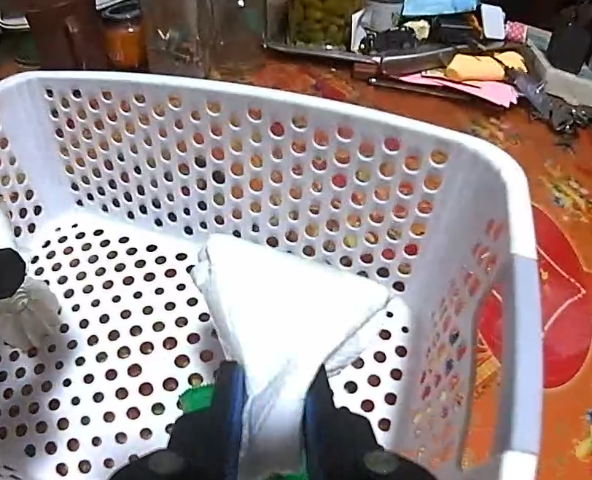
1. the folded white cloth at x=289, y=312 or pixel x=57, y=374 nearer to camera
the folded white cloth at x=289, y=312
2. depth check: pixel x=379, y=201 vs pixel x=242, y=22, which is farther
pixel x=242, y=22
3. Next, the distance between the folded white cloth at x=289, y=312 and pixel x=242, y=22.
40.0 centimeters
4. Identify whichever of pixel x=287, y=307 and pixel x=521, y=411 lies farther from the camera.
pixel x=287, y=307
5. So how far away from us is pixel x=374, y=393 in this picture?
22.8 centimeters
